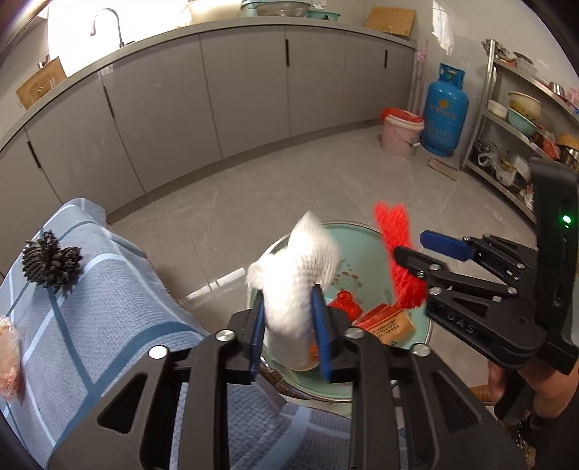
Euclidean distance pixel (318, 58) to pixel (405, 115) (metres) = 0.601
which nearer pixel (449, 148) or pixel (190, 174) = pixel (190, 174)
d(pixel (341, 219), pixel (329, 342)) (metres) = 0.813
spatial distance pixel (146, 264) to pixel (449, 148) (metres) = 1.715
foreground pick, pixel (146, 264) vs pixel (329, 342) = pixel (329, 342)
